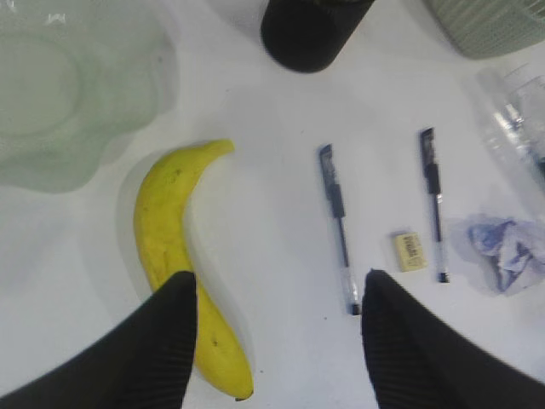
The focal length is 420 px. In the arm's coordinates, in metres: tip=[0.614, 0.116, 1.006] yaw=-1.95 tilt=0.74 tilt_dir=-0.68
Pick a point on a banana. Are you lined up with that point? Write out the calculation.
Banana: pixel (171, 181)
Spot straight below the gripper: (206, 319)
Gap right in the image: about -0.031 m
Gap up in the image: about 0.094 m
Image right, in the arm's axes = (cos(yaw), sin(yaw)) = (cos(-1.95), sin(-1.95)) = (-0.370, -0.929)
Image up, in the arm's axes = (-sin(yaw), cos(yaw)) = (0.929, -0.370)
Move = gap right * image right + gap up * image up = -0.031 * (-0.370, -0.929) + 0.094 * (0.929, -0.370) = (0.099, -0.006) m
New position = tip + move = (0.614, 0.116) + (0.099, -0.006) = (0.713, 0.110) m
Length of the move = sqrt(0.099^2 + (-0.006)^2) = 0.099 m
Lined up (within 0.02 m)? 0.099 >= 0.02, so no
